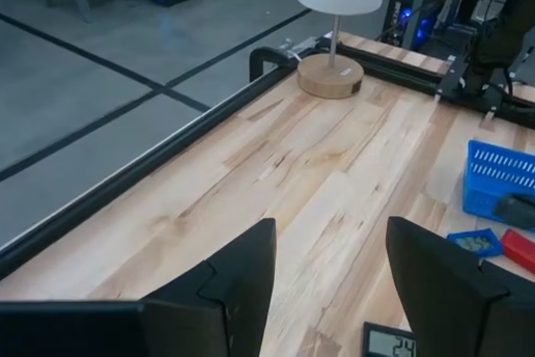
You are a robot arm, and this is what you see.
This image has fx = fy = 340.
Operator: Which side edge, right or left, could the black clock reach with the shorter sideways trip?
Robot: right
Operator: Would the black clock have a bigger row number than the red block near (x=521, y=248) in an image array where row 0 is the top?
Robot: yes
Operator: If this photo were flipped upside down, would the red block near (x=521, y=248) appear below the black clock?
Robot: yes
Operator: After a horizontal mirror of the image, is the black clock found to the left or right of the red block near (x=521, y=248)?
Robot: right
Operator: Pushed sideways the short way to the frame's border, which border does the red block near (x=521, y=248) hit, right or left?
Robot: right
